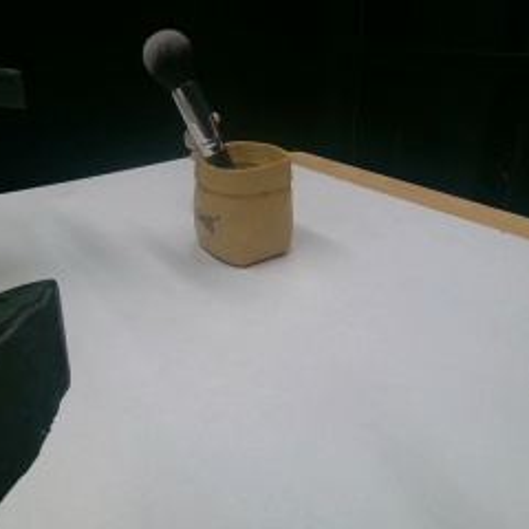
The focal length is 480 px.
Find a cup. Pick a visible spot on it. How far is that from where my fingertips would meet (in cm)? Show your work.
Where the fingertips would meet: at (292, 292), depth ≈ 11.2 cm
Cup: at (243, 214), depth ≈ 34.7 cm
Forward = object depth - fingertip depth = 34.7 - 11.2 = 23.5 cm
Right of the fingertips ≈ -1.7 cm
Down from the fingertips ≈ -4.2 cm
Straight-line distance = √(forward² + right² + down²) = √(23.5² + (-1.7)² + (-4.2)²) = 23.9 cm
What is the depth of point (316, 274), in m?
0.354
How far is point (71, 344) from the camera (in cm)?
28.3
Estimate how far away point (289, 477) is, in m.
0.199
